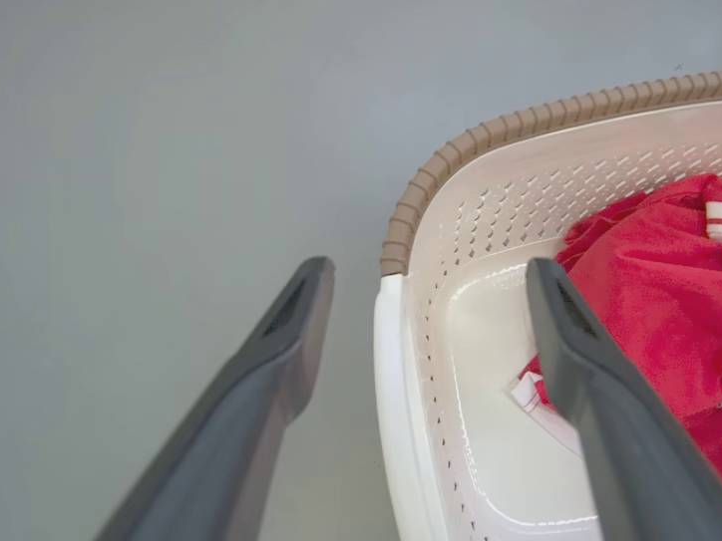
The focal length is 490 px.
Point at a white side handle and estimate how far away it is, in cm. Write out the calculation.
Location: (402, 414)
Endpoints: (383, 454), (430, 446)
Apparent size = √((430 − 383)² + (454 − 446)²) = 48 px
True size ≈ 1.5 cm
Depth = focal length × true size ÷ apparent size = 490 × 1.5 ÷ 48 = 15.3 cm
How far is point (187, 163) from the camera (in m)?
0.334
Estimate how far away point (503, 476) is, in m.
0.285
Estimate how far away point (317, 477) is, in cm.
29.0
